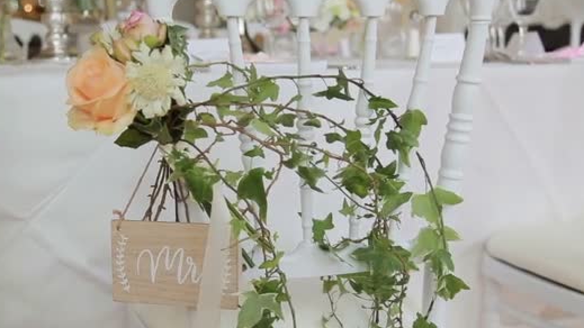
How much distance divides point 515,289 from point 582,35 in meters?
2.67

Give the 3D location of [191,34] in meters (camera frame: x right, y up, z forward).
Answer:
(-0.30, 0.39, 2.03)

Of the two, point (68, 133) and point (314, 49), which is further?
point (314, 49)

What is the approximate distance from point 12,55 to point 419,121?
1158 mm

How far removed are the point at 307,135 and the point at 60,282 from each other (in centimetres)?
46

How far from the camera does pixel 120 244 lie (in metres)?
0.62

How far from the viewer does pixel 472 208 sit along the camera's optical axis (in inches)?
44.2

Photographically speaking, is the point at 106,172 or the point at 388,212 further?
the point at 106,172

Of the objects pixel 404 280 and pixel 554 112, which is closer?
pixel 404 280

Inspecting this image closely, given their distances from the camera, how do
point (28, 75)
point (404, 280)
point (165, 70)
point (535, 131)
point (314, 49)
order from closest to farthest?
point (165, 70), point (404, 280), point (28, 75), point (535, 131), point (314, 49)

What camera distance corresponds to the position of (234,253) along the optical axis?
61 cm

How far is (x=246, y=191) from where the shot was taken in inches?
22.2

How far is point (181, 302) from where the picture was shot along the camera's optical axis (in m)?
0.64

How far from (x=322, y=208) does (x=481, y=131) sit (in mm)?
289

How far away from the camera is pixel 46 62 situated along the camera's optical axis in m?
1.33

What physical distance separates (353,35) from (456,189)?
1464mm

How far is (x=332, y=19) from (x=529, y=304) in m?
0.85

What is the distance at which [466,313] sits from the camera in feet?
3.91

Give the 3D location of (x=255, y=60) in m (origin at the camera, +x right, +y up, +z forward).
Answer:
(-0.07, 0.20, 1.28)

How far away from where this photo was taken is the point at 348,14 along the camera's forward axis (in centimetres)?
176

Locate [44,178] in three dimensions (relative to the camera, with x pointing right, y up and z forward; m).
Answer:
(-0.34, -0.02, 0.92)

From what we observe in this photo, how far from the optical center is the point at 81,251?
37.8 inches

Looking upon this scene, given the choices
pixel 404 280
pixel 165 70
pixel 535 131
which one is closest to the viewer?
pixel 165 70
